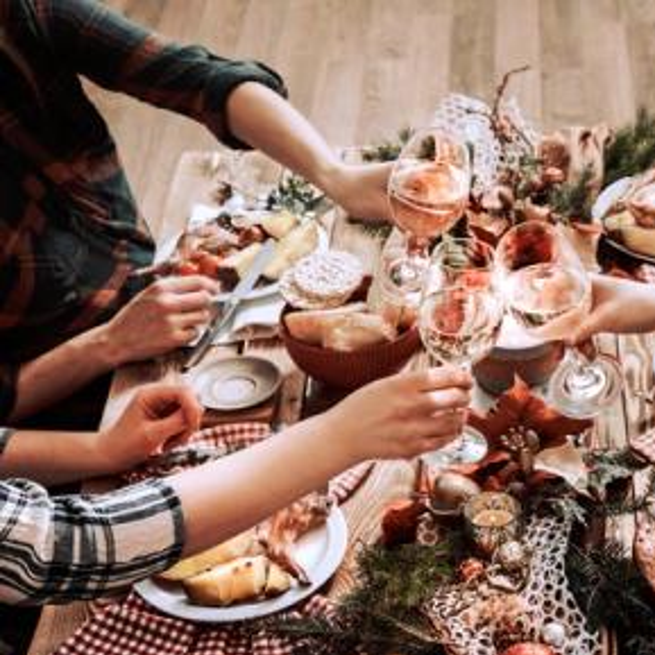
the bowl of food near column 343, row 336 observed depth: 2.47 m.
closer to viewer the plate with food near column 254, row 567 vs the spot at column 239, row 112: The plate with food near column 254, row 567.
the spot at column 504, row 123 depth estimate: 2.84 m.
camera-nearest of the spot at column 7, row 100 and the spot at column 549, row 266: The spot at column 549, row 266.
